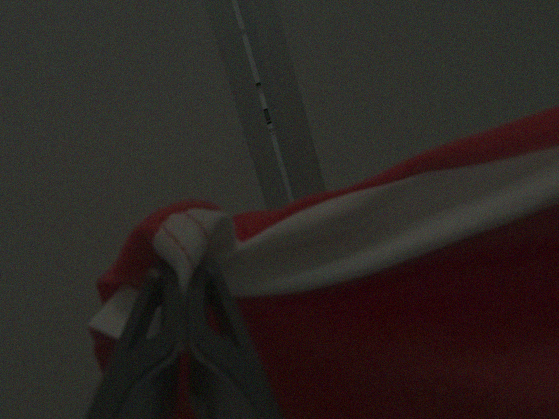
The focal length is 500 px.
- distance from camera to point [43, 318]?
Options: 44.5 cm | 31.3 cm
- 44.5 cm
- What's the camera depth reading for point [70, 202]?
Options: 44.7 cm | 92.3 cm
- 44.7 cm
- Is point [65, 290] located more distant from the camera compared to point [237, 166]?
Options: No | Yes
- No
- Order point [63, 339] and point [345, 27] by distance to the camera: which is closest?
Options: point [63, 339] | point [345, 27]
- point [63, 339]
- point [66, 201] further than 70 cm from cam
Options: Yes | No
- No
